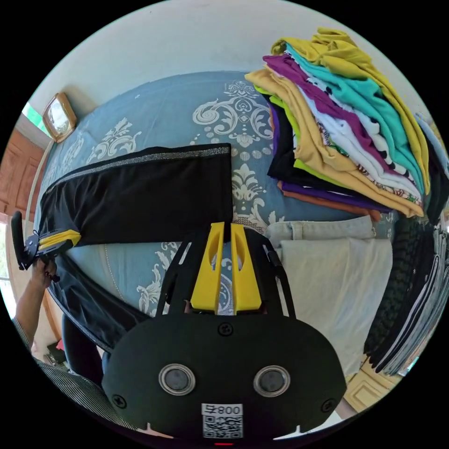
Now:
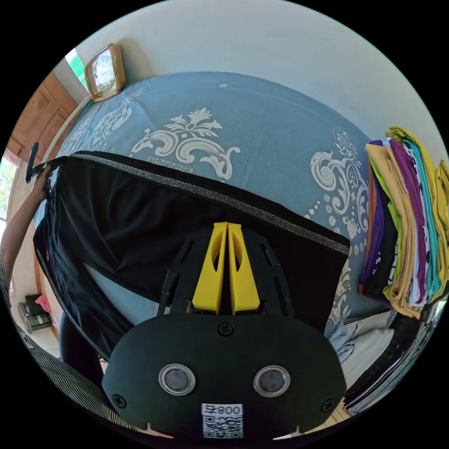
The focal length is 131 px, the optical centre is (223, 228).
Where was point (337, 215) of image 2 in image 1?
[221, 136]
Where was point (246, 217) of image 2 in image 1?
[140, 165]
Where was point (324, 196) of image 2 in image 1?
[204, 128]
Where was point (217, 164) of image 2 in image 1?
[128, 146]
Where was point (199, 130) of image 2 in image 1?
[120, 132]
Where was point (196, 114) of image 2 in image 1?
[119, 124]
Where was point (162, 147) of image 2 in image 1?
[101, 152]
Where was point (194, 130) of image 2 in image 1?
[117, 134]
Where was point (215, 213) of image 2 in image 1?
[124, 172]
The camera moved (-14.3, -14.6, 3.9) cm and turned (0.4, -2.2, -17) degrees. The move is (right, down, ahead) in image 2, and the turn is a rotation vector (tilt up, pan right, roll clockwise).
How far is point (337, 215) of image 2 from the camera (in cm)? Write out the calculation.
Match in image 1: (221, 136)
Lens distortion: too large to triangulate
Estimated depth ≈ 17.9 cm
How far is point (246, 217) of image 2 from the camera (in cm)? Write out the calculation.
Match in image 1: (140, 165)
Lens distortion: too large to triangulate
Estimated depth ≈ 17.7 cm
